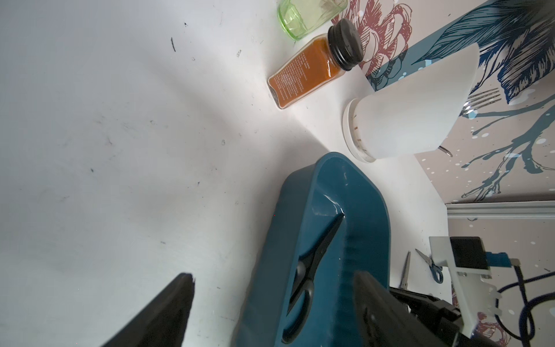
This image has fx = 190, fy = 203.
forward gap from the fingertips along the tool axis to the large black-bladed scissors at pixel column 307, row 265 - 0.099 meters
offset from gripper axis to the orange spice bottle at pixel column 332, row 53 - 0.056 meters to the right, 0.097 meters up
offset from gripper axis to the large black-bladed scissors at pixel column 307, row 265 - 0.040 meters to the right, 0.116 meters down
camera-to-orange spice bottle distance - 0.189 meters
